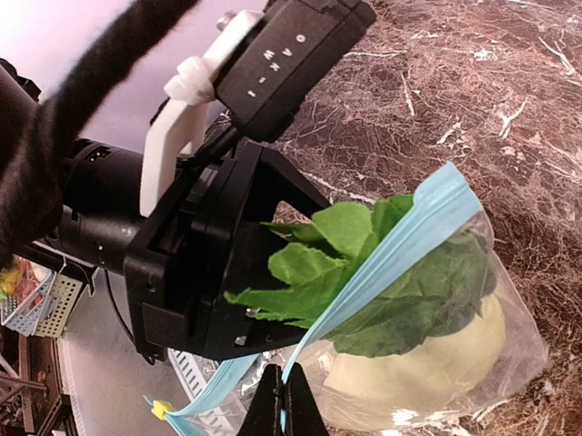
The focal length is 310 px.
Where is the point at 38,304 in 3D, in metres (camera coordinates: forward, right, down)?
(0.556, -0.572, 0.202)

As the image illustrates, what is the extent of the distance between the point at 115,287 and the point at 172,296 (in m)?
0.558

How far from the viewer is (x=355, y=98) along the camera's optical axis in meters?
0.403

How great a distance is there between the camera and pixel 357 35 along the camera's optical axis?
2.77 inches

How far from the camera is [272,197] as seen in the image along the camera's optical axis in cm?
14.7

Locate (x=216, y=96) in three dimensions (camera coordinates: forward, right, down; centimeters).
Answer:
(8.3, -1.9, -3.5)

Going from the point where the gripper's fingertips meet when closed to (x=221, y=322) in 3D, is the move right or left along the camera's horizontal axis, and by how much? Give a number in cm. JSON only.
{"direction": "left", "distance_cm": 2.2}

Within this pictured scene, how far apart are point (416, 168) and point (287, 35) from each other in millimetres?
278

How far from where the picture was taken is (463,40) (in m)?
0.337

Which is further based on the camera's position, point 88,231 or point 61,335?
point 61,335

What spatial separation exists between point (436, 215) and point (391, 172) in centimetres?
26.2

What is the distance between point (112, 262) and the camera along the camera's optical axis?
0.372ft

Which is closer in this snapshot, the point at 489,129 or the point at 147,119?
the point at 489,129

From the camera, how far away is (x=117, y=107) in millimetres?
511

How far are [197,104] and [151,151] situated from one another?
2.0 cm

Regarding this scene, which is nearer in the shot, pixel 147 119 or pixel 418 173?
pixel 418 173

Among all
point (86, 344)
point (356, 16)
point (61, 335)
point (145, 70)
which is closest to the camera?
point (356, 16)

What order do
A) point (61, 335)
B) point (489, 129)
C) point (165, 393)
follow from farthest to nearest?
point (61, 335), point (165, 393), point (489, 129)

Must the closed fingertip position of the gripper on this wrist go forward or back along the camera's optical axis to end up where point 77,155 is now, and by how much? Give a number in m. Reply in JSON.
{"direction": "forward", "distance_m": 0.019}

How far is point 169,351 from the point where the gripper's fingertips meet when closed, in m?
0.366

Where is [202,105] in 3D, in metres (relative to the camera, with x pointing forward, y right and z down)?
(0.094, -0.026, -0.037)

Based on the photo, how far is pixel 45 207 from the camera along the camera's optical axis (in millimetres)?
94

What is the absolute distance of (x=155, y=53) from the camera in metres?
0.495

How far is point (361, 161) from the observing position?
0.354 m

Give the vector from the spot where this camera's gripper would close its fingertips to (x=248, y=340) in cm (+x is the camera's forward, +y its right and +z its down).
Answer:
(2.7, -1.4, -0.2)

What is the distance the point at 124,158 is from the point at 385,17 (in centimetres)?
52.4
